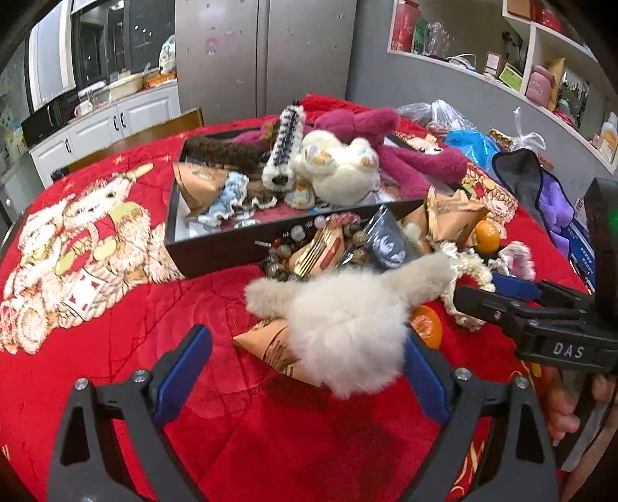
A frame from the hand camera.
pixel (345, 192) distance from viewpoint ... 188 millimeters
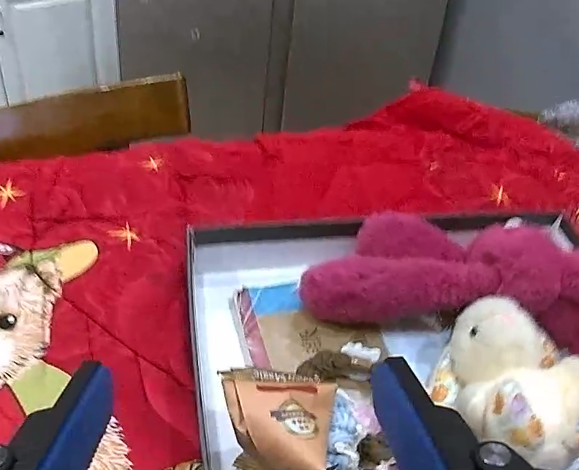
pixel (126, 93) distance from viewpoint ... 466 millimeters
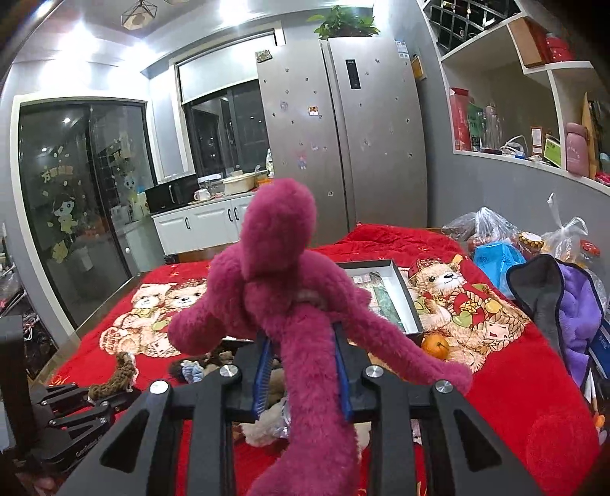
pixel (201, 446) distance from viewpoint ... 43 millimeters
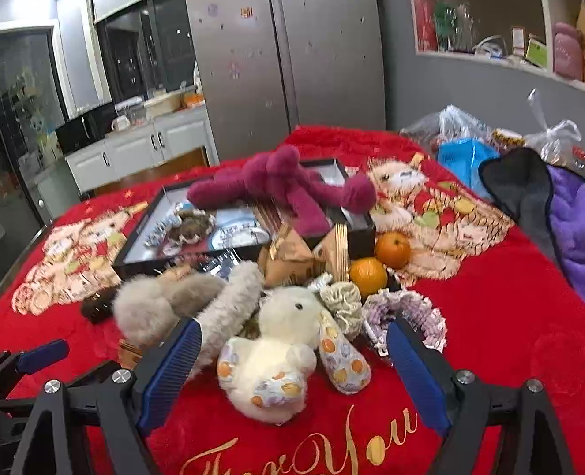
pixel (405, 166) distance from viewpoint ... 415 millimeters
